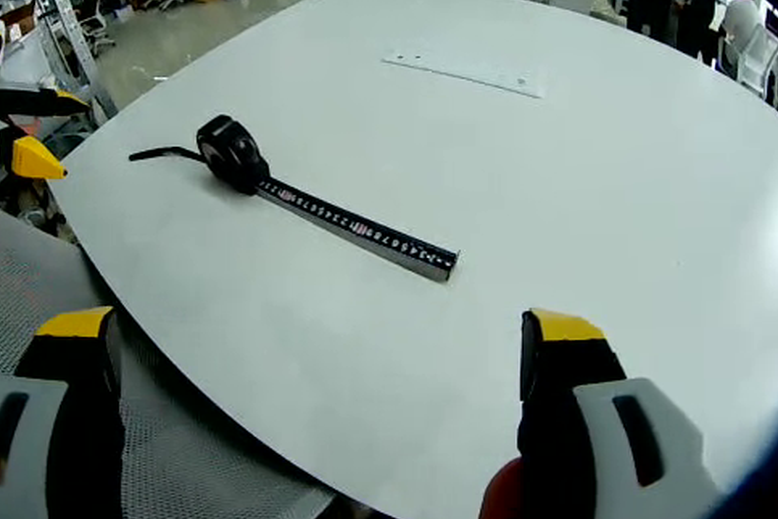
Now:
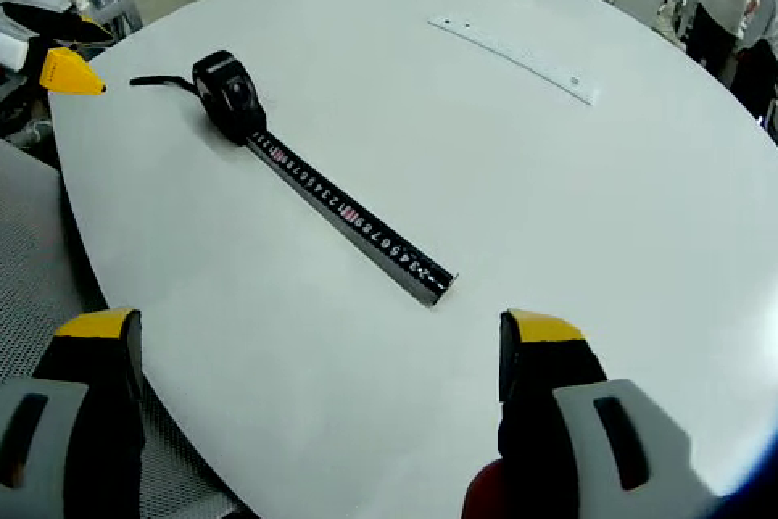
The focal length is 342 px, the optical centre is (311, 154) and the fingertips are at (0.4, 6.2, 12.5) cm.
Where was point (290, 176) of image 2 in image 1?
[301, 210]
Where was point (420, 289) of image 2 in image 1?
[432, 270]
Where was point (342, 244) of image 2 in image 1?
[357, 252]
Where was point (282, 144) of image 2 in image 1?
[288, 186]
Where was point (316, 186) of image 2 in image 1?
[326, 213]
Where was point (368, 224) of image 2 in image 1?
[377, 232]
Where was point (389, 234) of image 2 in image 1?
[396, 236]
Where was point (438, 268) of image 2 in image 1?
[443, 251]
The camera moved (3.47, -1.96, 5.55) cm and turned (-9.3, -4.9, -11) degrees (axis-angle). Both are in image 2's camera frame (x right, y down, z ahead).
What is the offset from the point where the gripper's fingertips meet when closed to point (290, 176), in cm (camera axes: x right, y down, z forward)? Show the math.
Same point in image 1: (301, 210)
Lens distortion: small
Without the rotation = (301, 210) rotated by (9.3, 4.9, 11) degrees = (325, 154)
Parallax in x = 325 - 290 = 35 px
Pixels from centre = 325 - 311 = 14 px
Depth = (focal length * move right - pixels from centre * move ahead) / parallax = (342 * 3.47 - 14 * 5.55) / 35 = (1186.74 - 77.7) / 35 = 1109.04 / 35 = 31.7 cm
Right of the camera = (x - centre x) * depth / focal length = (290 - 311) * 31.7 / 342 = -1.9 cm
Down from the camera = (y - centre y) * depth / focal length = (176 - 154) * 31.7 / 342 = 2.0 cm
Offset = (right, down, depth) - fingertips = (-1.9, 2.0, 31.7) - (0.4, 6.2, 12.5) = (-2.3, -4.2, 19.2) cm
Between the fingers? no
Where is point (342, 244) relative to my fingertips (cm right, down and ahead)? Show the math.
Same point in image 1: (357, 252)
Lens distortion: too large to triangulate
Depth: about 27.4 cm
Right of the camera: about 2.6 cm
Down from the camera: about 7.4 cm
Offset = (right, down, depth) - fingertips = (2.6, 7.4, 27.4) - (0.4, 6.2, 12.5) = (2.2, 1.2, 14.9) cm
Between the fingers? no
